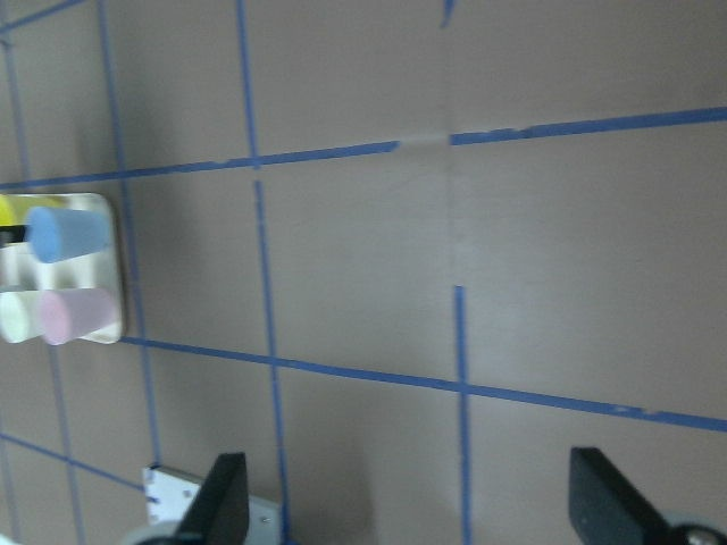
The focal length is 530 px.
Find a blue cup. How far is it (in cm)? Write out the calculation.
Position in the image: (64, 233)
Opposite edges: (68, 209), (68, 258)
Size in pixels = 258 − 209 = 49 px
Real size ≈ 6.6 cm
Depth = focal length × real size / size in pixels = 530 × 6.6 / 49 = 71.4 cm
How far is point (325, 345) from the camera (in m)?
0.596
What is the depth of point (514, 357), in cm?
49.0
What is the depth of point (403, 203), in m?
0.523
